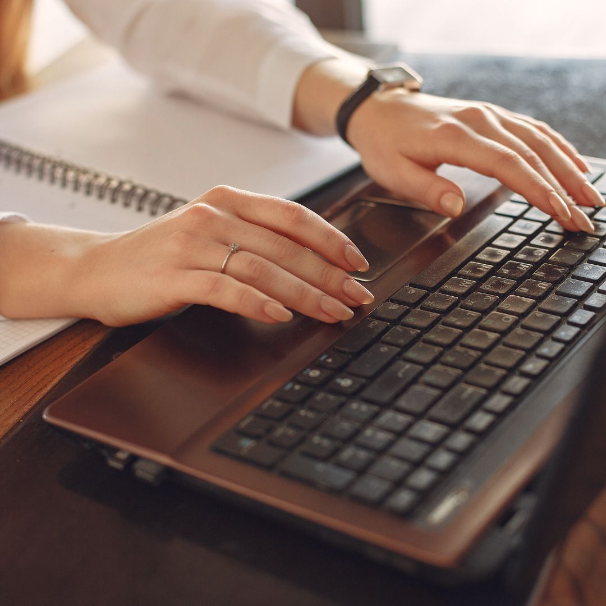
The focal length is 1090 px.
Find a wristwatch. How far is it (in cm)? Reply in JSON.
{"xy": [374, 84], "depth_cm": 73.7}
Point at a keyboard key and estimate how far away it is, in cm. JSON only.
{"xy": [317, 472], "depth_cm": 46.6}
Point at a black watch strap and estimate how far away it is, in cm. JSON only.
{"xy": [354, 105], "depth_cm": 73.2}
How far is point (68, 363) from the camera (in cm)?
59.4
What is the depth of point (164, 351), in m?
0.556
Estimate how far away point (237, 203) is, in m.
0.600
